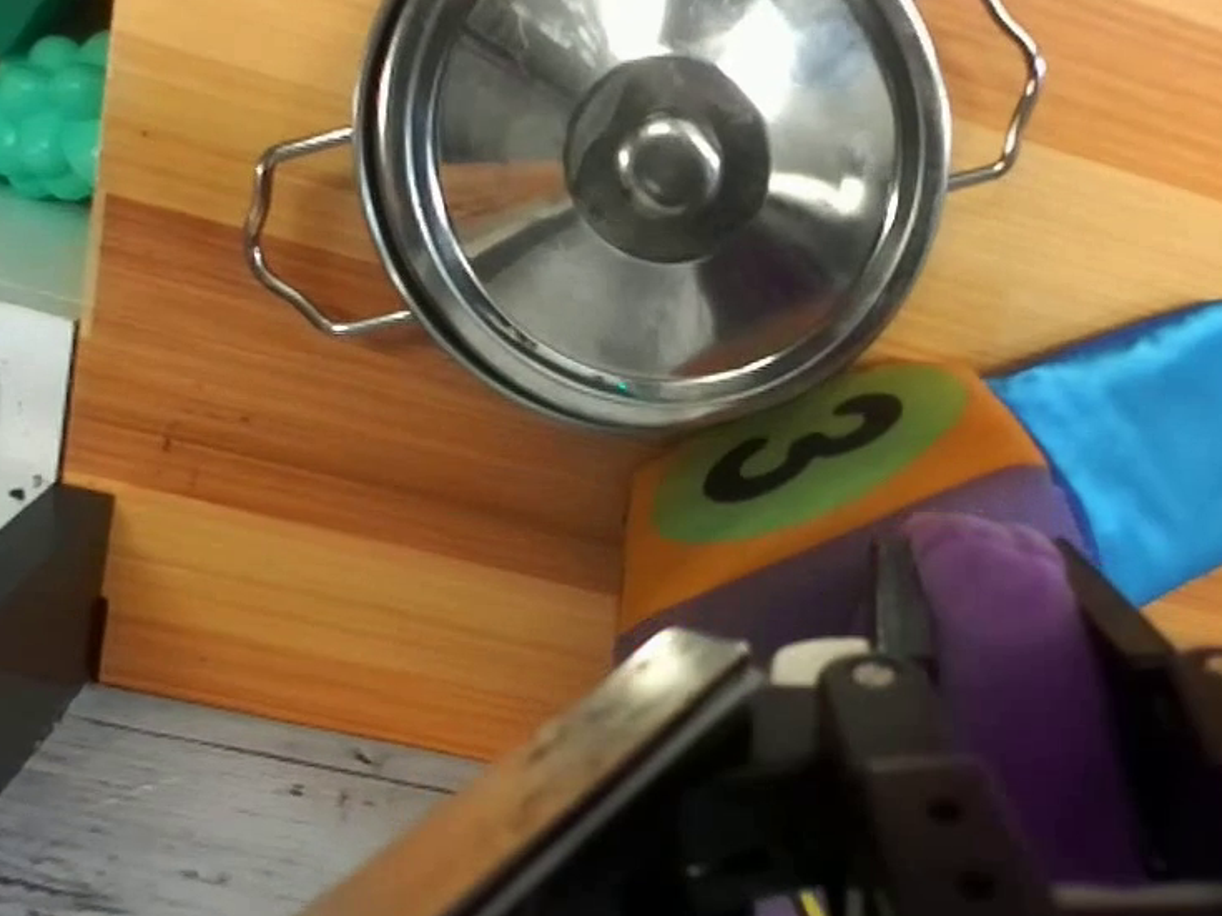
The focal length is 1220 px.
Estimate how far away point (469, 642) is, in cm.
28.8
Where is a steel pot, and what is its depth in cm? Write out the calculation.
Pixel: (649, 130)
Edges: (370, 44), (931, 244)
Size in pixels = √((931 − 370)² + (244 − 44)²) = 596 px
Physical size ≈ 10.4 cm
Depth = focal length × physical size ÷ size in pixels = 1220 × 10.4 ÷ 596 = 21.3 cm
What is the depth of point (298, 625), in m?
0.283
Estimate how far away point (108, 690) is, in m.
0.282
